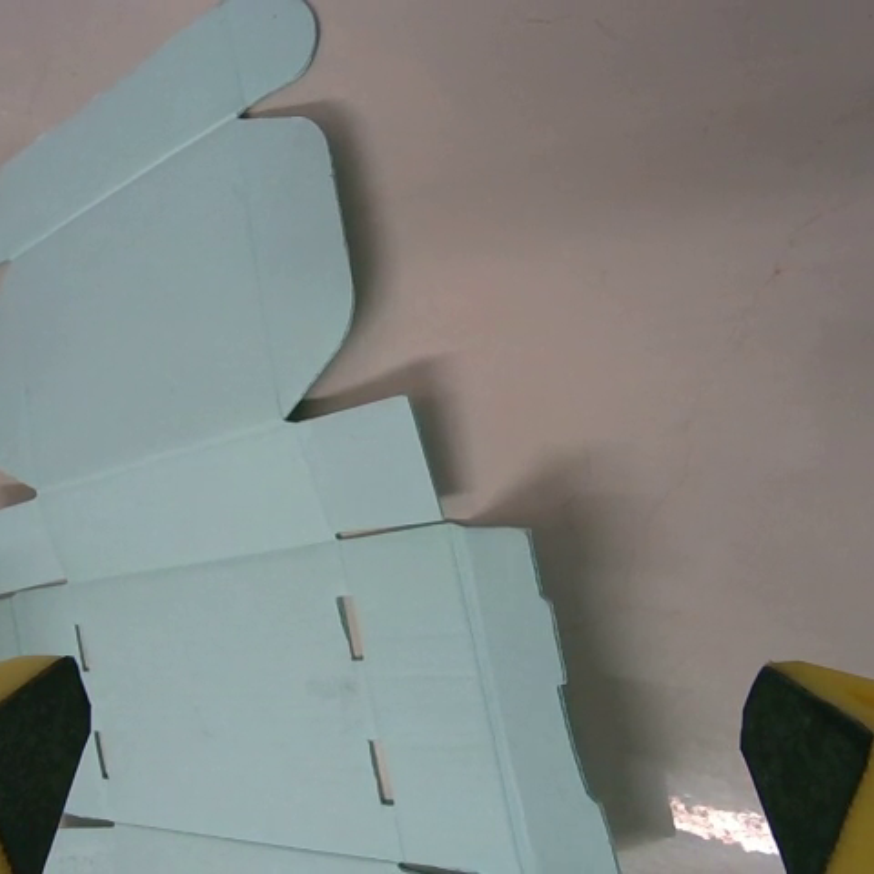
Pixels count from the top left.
> So how far away from us is the slotted sheet located at 243,547 in this picture, in centimeters? Return JSON.
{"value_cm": 24.2}
